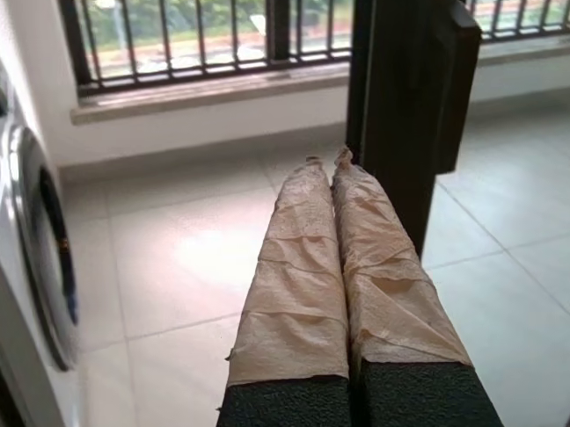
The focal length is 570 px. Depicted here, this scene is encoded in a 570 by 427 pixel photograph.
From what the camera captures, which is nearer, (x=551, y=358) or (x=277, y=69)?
(x=551, y=358)

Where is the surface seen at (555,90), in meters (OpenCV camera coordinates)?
(1.233, -0.564, 2.627)

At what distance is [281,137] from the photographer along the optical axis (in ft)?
7.426

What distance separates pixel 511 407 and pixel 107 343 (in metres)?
1.024

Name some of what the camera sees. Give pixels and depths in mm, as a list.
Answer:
- handle (457, 87): 455 mm

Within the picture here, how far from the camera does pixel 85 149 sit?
201.1 centimetres

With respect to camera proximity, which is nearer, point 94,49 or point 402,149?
point 402,149

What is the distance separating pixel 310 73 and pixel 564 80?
4.058ft

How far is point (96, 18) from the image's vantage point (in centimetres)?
195.3

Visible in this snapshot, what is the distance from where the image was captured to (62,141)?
76.91 inches

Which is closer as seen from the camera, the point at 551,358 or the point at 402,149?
the point at 402,149

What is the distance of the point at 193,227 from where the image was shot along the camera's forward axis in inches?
72.65

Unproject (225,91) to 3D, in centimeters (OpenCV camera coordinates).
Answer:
(-21.8, -44.8, 211.4)

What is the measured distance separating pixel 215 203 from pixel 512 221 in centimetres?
100.5

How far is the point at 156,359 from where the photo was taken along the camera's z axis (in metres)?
1.447

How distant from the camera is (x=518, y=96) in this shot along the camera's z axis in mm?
2578

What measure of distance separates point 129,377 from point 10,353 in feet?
2.053

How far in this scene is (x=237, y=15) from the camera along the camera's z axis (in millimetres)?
2116
